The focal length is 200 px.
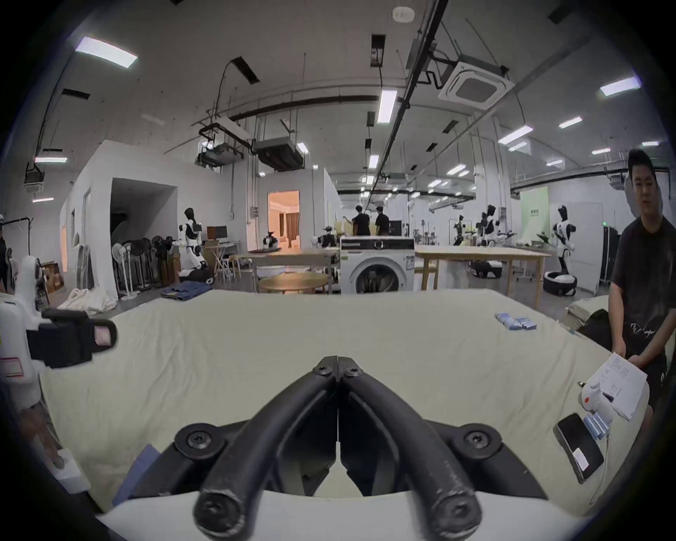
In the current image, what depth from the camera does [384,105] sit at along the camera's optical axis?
9.595 feet

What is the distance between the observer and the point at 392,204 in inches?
314.15

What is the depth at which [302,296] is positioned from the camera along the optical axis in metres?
1.02

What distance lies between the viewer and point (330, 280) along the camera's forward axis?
1.86 meters

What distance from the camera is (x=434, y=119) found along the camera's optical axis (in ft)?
17.56

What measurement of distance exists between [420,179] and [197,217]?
8.43 metres

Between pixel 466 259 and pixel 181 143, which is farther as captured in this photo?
pixel 181 143

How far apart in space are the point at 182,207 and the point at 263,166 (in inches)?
134.00

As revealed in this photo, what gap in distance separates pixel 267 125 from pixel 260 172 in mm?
1914

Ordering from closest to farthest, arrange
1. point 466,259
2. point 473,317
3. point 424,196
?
point 473,317, point 466,259, point 424,196

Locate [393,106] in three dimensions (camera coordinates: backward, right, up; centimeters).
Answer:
(-293.8, 108.5, 317.4)

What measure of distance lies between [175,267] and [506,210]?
948.0 cm

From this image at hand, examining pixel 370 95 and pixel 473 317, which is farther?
pixel 370 95

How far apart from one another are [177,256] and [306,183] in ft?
14.50

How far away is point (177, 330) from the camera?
54.7 cm

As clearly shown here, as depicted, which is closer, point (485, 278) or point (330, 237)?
point (330, 237)

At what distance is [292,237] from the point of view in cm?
697.7

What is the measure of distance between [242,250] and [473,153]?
27.706ft

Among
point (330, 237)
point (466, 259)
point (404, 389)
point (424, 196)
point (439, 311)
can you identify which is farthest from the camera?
point (424, 196)

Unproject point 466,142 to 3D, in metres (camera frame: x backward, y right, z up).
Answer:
(-5.560, 4.901, 4.859)

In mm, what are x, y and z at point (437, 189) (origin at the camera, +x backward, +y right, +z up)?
(-7443, 4275, 3474)

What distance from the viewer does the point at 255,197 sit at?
19.943 ft

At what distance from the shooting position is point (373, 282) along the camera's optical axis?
1590 millimetres
